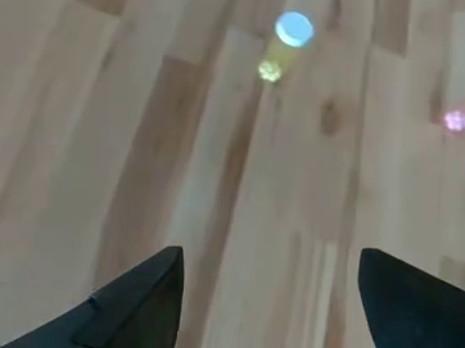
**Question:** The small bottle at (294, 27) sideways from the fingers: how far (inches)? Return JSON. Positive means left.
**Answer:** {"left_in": -1.1}

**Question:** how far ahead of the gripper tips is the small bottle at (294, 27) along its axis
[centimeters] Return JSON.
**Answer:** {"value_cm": 23.7}

